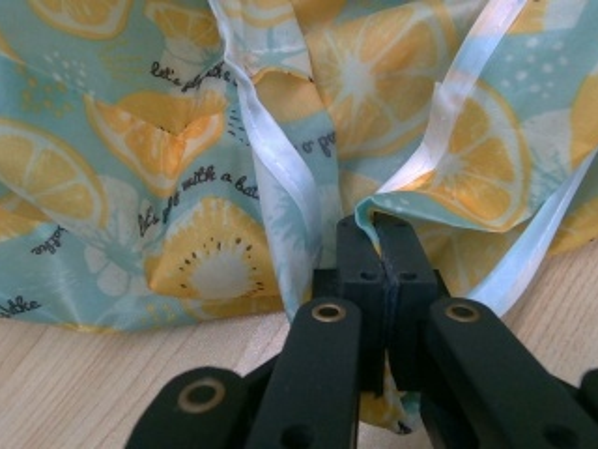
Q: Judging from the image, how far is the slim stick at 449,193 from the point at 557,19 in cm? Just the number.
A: Slim stick not found
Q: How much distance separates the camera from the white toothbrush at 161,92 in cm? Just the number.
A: Not in the image
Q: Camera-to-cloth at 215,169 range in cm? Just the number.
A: 13.3
